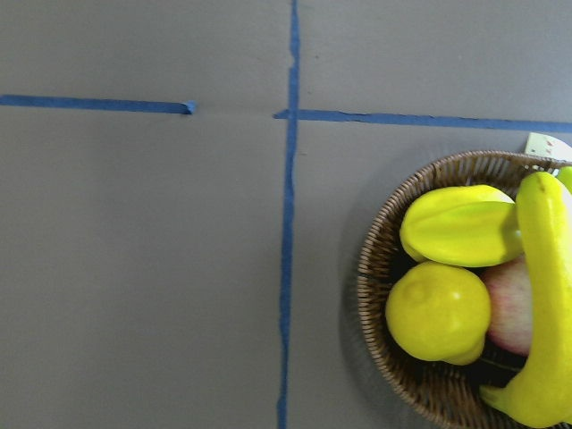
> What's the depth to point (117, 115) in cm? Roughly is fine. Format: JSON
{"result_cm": 37}
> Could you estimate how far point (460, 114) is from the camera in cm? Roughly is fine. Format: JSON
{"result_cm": 40}
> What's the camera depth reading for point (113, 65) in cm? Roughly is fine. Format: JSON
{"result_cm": 37}
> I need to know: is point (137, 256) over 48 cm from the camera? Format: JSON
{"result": false}
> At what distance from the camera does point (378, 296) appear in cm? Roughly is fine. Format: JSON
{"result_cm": 34}
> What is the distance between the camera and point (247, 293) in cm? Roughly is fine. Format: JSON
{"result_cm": 36}
